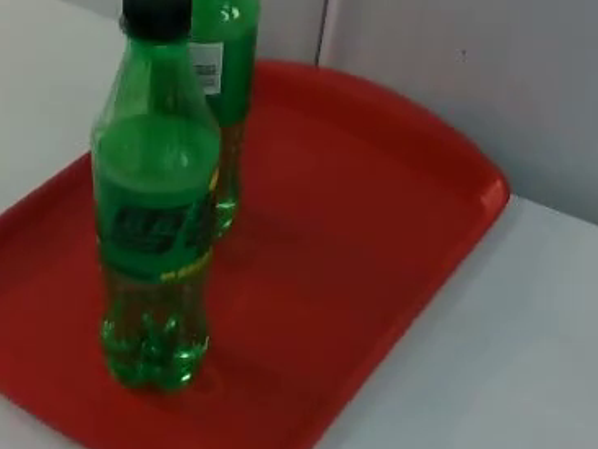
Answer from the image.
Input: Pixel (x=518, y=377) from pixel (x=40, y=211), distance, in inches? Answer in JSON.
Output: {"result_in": 12.5}
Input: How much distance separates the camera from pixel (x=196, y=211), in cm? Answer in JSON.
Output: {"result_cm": 47.5}
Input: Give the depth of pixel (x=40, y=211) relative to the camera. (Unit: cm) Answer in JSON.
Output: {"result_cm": 64.4}
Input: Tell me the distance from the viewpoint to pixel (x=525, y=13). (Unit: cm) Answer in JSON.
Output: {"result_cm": 67.6}
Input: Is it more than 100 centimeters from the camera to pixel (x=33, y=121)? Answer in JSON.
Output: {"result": false}
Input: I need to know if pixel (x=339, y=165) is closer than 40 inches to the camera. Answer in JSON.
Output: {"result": true}
